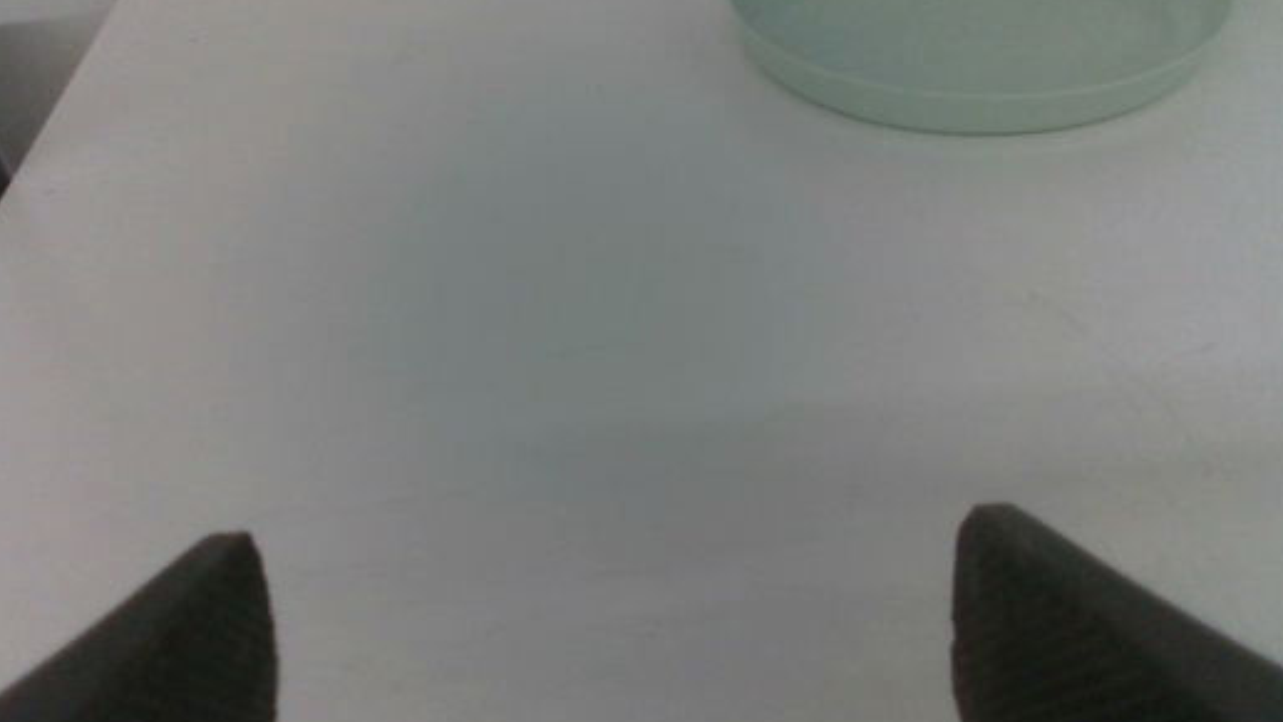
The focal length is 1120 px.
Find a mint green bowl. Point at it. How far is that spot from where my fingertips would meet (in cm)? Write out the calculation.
Where the fingertips would meet: at (633, 588), depth: about 11.9 cm
Mint green bowl: at (983, 8), depth: about 45.0 cm
Forward = object depth - fingertip depth = 45.0 - 11.9 = 33.1 cm
Right of the fingertips: about 15.0 cm
Down from the fingertips: about -15.2 cm
Straight-line distance = sqrt(forward^2 + right^2 + down^2) = sqrt(33.1^2 + 15.0^2 + (-15.2)^2) = 39.4 cm
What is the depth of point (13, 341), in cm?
34.5
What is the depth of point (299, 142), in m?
0.42
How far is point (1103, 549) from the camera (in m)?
0.25
